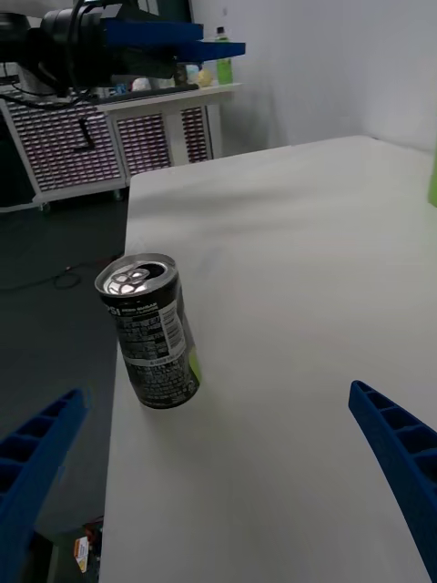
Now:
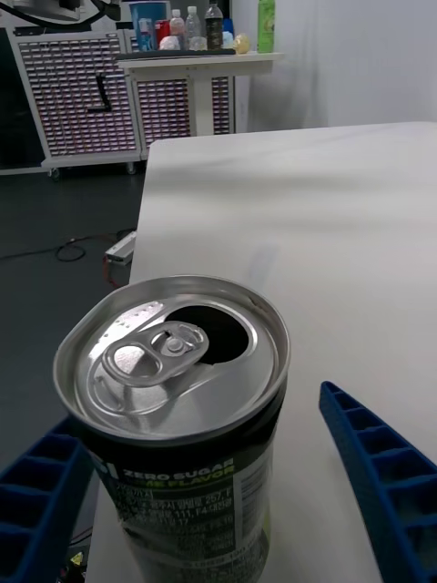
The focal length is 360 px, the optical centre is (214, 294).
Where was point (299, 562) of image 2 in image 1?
[214, 389]
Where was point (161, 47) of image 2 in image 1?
[134, 88]
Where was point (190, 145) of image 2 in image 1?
[163, 176]
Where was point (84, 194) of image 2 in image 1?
[75, 224]
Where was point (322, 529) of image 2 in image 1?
[228, 377]
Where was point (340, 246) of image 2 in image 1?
[266, 241]
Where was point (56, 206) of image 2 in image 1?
[51, 238]
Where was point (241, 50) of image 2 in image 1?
[204, 84]
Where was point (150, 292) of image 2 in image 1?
[128, 261]
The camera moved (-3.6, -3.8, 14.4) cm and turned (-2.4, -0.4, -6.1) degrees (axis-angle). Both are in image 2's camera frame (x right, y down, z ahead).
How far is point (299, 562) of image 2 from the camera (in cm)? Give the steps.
Match in image 1: (214, 389)
Lens distortion: too large to triangulate
Depth by eye ≈ 12.9 cm
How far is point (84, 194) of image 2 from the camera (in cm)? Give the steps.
Match in image 1: (75, 224)
Lens distortion: small
With the camera's turn undone = (75, 224) rotated by (2.4, 0.4, 6.1) degrees = (86, 194)
Shift in x = 86 - 84 = 2 px, too small to triangulate
Depth by eye ≈ 286.1 cm
